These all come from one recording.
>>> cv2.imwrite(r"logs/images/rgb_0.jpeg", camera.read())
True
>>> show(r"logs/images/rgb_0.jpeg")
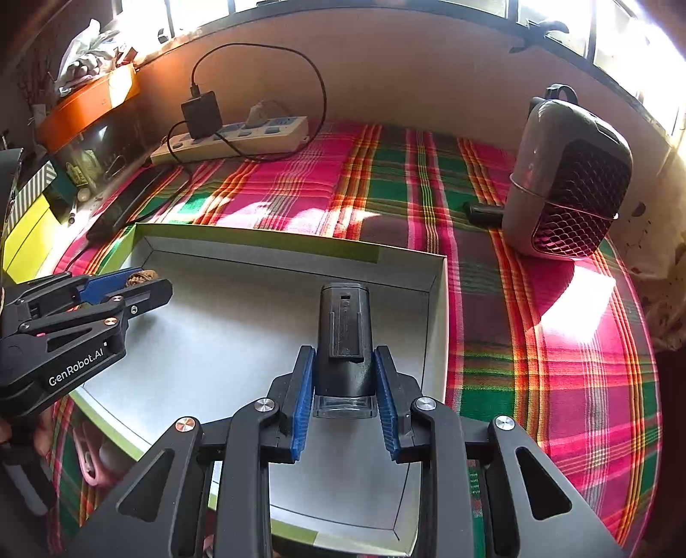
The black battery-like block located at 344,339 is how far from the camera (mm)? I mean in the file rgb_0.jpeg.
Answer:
112 mm, roughly.
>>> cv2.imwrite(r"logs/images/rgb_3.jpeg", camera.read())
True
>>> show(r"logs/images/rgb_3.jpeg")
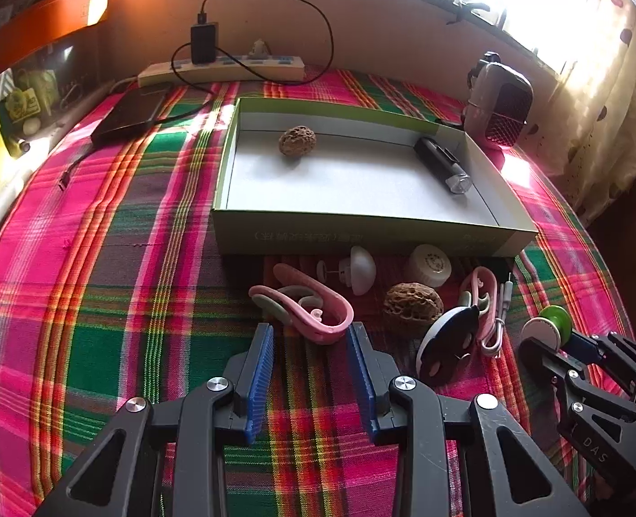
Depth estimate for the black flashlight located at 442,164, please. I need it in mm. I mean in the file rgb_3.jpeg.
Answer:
The black flashlight located at 442,164 sits about 229 mm away.
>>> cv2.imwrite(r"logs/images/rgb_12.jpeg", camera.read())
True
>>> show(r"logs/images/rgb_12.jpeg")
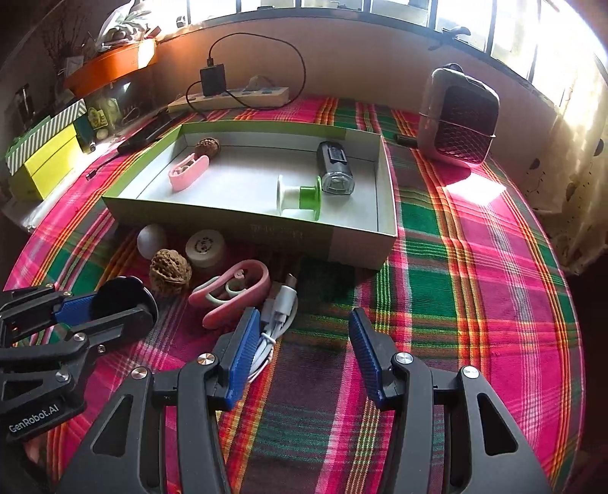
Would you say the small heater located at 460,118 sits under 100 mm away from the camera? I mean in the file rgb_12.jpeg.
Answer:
No.
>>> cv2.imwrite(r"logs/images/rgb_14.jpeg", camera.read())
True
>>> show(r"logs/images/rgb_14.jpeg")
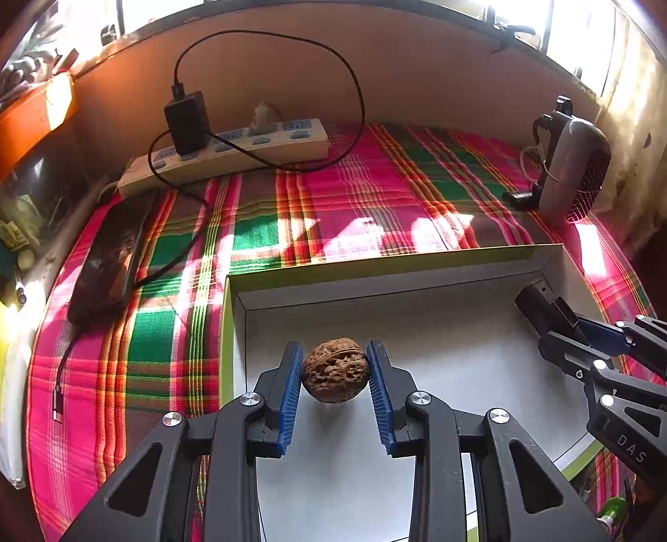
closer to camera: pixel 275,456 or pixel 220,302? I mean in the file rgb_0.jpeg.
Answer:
Pixel 275,456, by the look of it.
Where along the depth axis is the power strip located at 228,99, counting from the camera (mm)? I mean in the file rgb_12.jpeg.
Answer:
The power strip located at 228,99 sits about 352 mm away.
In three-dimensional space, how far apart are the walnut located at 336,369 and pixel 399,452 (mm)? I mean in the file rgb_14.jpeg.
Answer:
approx 45 mm
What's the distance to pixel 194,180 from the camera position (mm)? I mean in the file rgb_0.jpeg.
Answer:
Looks like 272 mm.
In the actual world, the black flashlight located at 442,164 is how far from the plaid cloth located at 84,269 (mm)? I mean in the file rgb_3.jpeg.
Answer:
The distance is about 296 mm.
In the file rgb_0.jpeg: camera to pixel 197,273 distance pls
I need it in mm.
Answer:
Maybe 178 mm.
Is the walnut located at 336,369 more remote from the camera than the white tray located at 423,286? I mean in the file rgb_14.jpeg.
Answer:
No.
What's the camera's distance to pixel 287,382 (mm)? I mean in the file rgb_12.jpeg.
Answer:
The camera is 109 mm from pixel 287,382.
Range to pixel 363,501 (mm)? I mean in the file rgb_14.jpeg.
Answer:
Looks like 88 mm.
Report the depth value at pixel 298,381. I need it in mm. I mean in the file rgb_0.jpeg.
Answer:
Roughly 87 mm from the viewpoint.
